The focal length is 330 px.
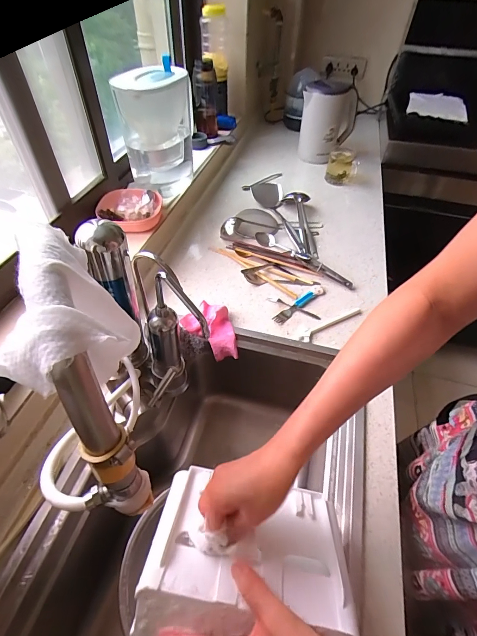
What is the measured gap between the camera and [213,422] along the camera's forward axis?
78.7cm

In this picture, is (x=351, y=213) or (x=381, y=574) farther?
(x=351, y=213)

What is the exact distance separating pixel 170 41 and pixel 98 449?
3.871ft

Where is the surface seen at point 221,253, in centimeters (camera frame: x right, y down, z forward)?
(-4.3, -16.6, 85.3)

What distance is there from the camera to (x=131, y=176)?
34.29 inches

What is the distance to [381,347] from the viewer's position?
1.112 feet

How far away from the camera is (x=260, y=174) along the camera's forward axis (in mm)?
1258

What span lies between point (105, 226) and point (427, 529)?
59.0 cm

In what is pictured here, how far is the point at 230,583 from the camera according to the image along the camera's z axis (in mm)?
318

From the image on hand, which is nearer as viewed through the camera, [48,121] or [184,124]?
[48,121]

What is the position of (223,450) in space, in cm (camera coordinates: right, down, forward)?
(-3.5, 30.8, 77.1)

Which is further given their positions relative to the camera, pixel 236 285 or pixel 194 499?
pixel 236 285

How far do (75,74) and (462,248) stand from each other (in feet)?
2.399

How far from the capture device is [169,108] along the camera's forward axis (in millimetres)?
769

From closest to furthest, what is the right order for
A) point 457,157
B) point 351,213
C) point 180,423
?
point 180,423 < point 351,213 < point 457,157

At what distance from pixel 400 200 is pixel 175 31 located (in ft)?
3.140

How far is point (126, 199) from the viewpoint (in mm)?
773

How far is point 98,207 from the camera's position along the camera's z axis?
0.726 m

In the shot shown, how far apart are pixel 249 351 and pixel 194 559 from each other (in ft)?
1.264

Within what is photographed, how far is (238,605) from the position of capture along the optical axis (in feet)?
0.990

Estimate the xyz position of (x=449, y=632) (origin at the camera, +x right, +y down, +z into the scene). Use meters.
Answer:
(0.307, 0.458, 0.483)

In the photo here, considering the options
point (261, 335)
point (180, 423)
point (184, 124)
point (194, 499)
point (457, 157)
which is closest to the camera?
point (194, 499)

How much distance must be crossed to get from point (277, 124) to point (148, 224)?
1.004m
